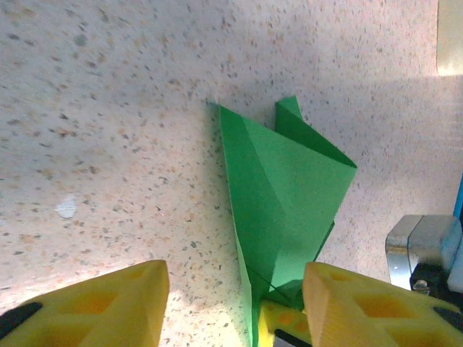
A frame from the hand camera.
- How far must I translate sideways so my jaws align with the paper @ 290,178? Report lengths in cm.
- Maybe 3.0 centimetres right.
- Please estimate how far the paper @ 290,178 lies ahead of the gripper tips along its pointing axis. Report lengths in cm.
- 6.8 centimetres along the approach axis.
